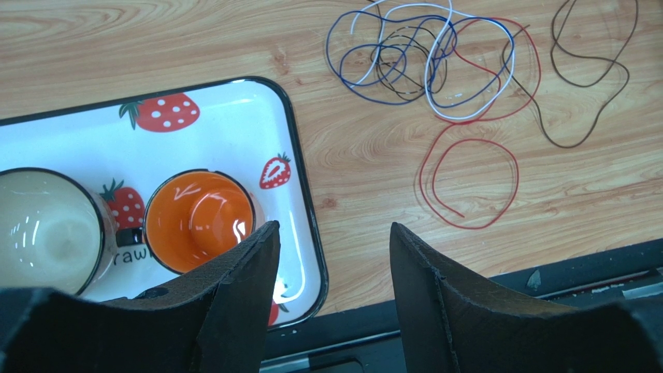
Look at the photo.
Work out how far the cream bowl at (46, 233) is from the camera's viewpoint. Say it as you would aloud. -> thirty-three centimetres
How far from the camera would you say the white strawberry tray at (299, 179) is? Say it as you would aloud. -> thirty-six centimetres
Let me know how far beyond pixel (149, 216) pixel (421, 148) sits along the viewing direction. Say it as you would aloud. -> eleven centimetres
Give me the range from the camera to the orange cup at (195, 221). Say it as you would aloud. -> thirty-four centimetres
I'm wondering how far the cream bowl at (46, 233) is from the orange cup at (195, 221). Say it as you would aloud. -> fourteen centimetres
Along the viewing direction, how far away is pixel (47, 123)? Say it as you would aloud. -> thirty-five centimetres
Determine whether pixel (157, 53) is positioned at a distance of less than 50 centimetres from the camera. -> yes
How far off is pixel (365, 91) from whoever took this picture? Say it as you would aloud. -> thirty-nine centimetres
